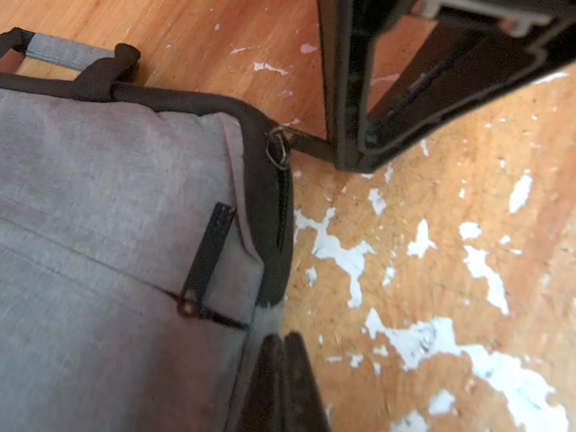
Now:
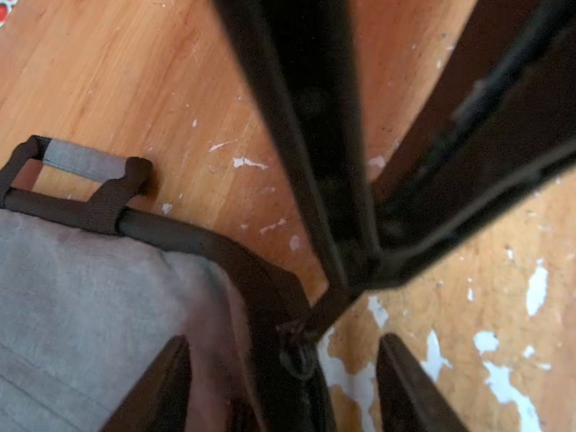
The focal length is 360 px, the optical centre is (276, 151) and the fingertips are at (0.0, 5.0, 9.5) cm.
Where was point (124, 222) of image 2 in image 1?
[118, 91]
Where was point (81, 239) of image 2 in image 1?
[73, 103]
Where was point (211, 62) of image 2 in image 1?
out of view
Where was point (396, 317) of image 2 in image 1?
[392, 207]
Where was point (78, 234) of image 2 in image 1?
[70, 101]
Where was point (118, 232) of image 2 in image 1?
[112, 97]
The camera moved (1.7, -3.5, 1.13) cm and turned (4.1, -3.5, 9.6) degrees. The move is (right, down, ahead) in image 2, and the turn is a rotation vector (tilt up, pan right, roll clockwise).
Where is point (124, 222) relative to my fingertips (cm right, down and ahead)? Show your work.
Same point in image 1: (118, 91)
Lens distortion: small, but non-square pixels can throw off triangulation
Estimated depth ≈ 19.6 cm
Right of the camera ≈ -8.3 cm
Down from the camera ≈ 3.7 cm
Offset = (right, down, depth) − fingertips = (-8.3, 3.7, 19.6) − (0.0, 5.0, 9.5) = (-8.3, -1.3, 10.1) cm
If I closed now, would that point be between the fingertips? no
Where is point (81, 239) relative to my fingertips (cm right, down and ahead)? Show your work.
Same point in image 1: (73, 103)
Lens distortion: small, but non-square pixels can throw off triangulation
Estimated depth ≈ 20.4 cm
Right of the camera ≈ -11.1 cm
Down from the camera ≈ 4.7 cm
Offset = (right, down, depth) − fingertips = (-11.1, 4.7, 20.4) − (0.0, 5.0, 9.5) = (-11.1, -0.3, 10.9) cm
If I closed now, would that point be between the fingertips? no
